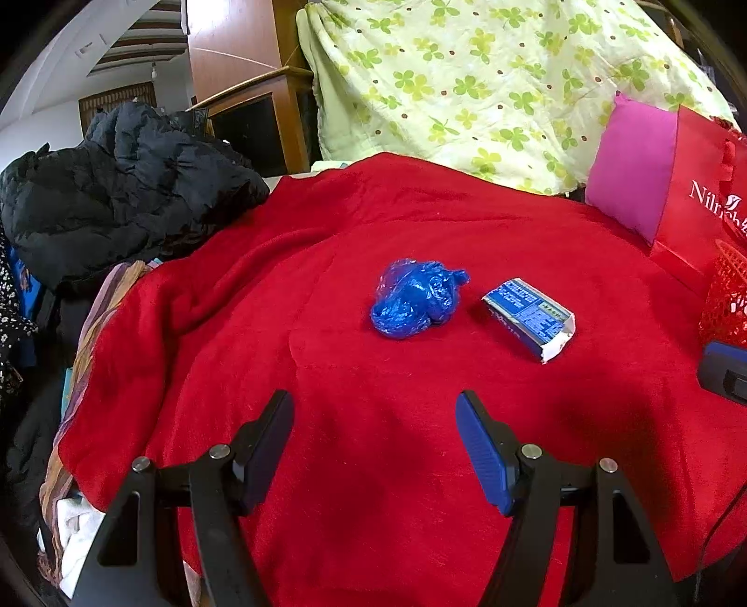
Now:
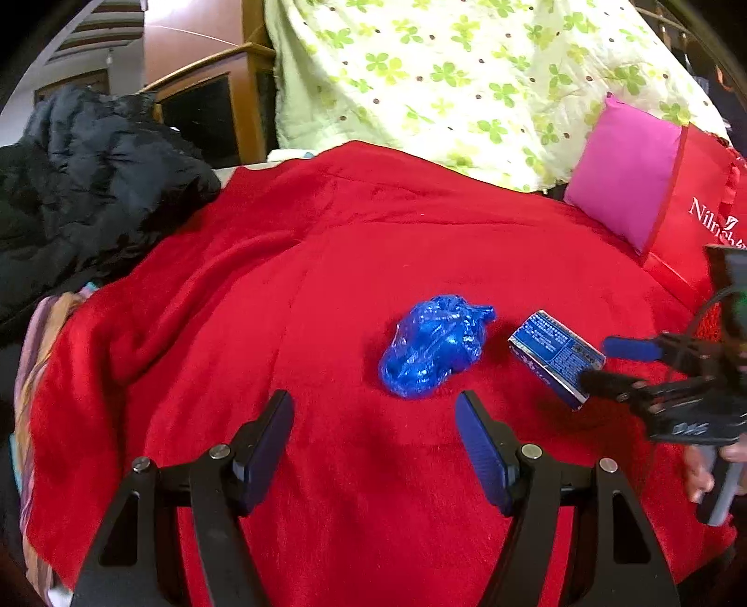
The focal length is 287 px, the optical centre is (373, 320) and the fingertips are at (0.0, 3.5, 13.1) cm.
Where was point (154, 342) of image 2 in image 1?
[207, 303]
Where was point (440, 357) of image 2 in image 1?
[418, 305]
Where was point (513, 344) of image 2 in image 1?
[486, 302]
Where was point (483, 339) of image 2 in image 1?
[455, 294]
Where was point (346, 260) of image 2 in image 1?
[366, 248]
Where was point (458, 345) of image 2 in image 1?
[430, 295]
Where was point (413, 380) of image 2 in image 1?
[394, 319]
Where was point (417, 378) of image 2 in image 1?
[399, 320]
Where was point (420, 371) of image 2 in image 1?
[402, 315]
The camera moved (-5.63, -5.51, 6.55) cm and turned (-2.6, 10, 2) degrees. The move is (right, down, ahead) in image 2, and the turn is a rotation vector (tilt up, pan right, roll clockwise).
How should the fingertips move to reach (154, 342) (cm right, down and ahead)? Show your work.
Match in image 1: (207, 303)
Lens distortion: too large to triangulate
Depth ≈ 24.7 cm
Right of the camera ≈ -24.0 cm
Down from the camera ≈ 2.4 cm
From the fingertips = (right, down, depth) − fingertips = (-24.0, 2.4, 24.7) − (0.0, 3.5, 13.1) = (-24.0, -1.1, 11.6) cm
Is that point where the fingertips would close? no
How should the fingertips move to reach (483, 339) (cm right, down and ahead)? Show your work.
Match in image 1: (455, 294)
Lens distortion: small
With the camera's turn undone = (455, 294) rotated by (2.6, -10, -2) degrees = (402, 280)
Parallax in x = 402 − 483 = -81 px
Pixels from centre = 402 − 373 = 29 px
Depth = (focal length × move right − pixels from centre × move ahead) ÷ parallax = (287 × (-5.63) − 29 × 6.55) ÷ (-81) = (-1615.81 − 189.95) ÷ (-81) = -1805.76 ÷ (-81) = 22.3 cm
Right of the camera ≈ 9.1 cm
Down from the camera ≈ 1.6 cm
From the fingertips = (right, down, depth) − fingertips = (9.1, 1.6, 22.3) − (0.0, 3.5, 13.1) = (9.1, -1.9, 9.2) cm
Is that point where the fingertips would close? no
